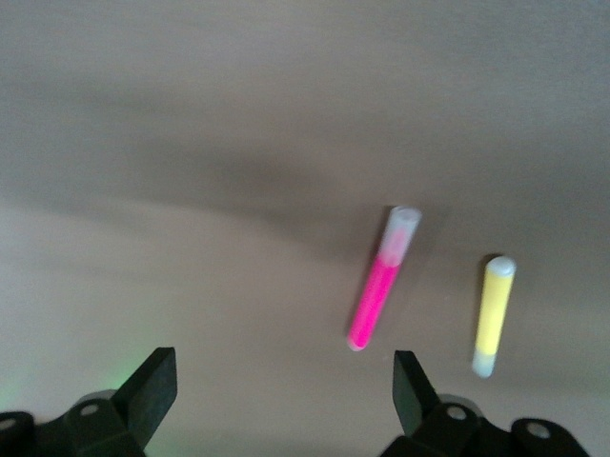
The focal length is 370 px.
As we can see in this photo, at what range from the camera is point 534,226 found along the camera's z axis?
0.210 m

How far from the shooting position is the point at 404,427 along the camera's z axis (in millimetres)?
131

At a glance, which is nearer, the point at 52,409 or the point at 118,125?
the point at 118,125

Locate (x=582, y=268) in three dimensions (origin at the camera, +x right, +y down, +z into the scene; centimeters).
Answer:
(17.3, 2.2, 23.0)

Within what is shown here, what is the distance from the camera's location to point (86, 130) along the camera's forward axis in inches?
7.27

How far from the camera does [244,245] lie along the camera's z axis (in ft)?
0.761

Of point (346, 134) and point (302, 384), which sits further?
point (302, 384)

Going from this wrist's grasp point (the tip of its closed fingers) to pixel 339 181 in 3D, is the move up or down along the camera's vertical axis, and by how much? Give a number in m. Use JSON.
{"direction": "up", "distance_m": 0.090}

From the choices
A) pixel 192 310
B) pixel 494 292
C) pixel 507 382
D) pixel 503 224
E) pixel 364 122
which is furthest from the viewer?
pixel 507 382

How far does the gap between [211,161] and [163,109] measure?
1.32 inches

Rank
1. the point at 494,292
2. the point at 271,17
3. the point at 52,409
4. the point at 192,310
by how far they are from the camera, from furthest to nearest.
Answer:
the point at 52,409, the point at 192,310, the point at 494,292, the point at 271,17

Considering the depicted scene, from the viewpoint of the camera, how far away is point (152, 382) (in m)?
0.129

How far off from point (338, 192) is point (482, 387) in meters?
0.255

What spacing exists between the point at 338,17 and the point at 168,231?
0.154 m

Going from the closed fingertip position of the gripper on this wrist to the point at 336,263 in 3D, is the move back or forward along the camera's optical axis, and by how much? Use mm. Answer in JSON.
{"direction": "forward", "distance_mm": 74}

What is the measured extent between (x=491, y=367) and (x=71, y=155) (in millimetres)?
326

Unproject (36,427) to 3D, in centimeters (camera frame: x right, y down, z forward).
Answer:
(-7.9, 5.7, 10.7)

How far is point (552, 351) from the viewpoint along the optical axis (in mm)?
291

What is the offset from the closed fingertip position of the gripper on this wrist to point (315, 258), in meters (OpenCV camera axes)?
(0.016, -0.046, 0.072)

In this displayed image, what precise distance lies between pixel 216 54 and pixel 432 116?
0.100m

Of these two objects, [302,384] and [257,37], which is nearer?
[257,37]

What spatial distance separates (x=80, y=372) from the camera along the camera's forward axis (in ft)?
1.169

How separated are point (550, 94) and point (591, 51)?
1.9cm

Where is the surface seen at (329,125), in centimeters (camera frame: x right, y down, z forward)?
(1.0, -5.1, 17.6)

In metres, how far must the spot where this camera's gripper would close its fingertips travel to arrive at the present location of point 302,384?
0.200

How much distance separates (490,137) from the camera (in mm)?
176

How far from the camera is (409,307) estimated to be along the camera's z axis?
0.870ft
